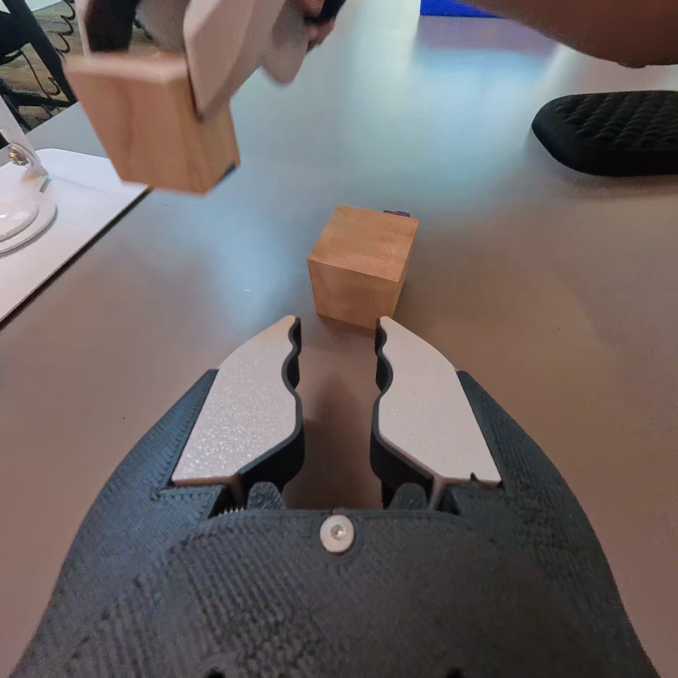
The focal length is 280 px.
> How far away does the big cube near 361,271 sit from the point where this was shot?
5.8 in
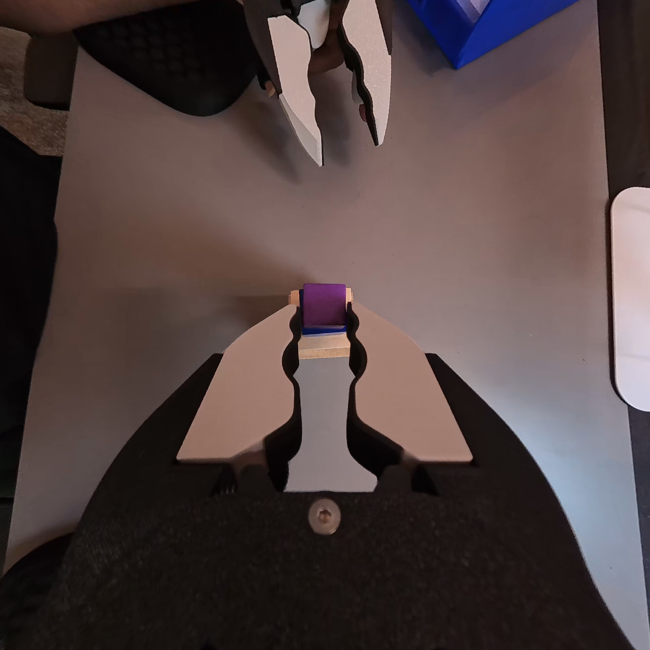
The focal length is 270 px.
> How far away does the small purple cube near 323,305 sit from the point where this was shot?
5.6 in
